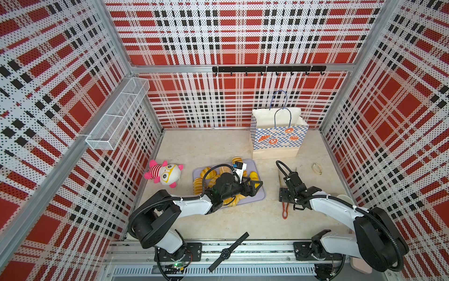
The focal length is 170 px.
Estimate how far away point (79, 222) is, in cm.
62.8
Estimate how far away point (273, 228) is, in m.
0.810
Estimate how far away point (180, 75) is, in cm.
96.2
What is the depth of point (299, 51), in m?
0.861
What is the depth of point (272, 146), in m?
0.989
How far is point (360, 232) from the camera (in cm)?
43.4
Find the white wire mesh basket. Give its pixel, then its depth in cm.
(106, 134), 69.2 cm
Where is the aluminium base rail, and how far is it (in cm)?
(255, 260), 73.4 cm
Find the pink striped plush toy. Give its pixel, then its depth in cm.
(165, 173), 91.7 cm
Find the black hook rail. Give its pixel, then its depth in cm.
(246, 69), 89.1 cm
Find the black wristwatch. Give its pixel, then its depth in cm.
(226, 253), 74.0 cm
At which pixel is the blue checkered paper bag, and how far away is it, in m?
(277, 130), 0.888 m
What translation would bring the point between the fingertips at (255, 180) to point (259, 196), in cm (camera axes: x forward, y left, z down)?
8.6, -3.2, 10.2
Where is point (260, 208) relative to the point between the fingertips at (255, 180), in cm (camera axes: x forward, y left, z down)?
5.5, -3.2, 15.0
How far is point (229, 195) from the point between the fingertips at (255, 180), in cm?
16.6
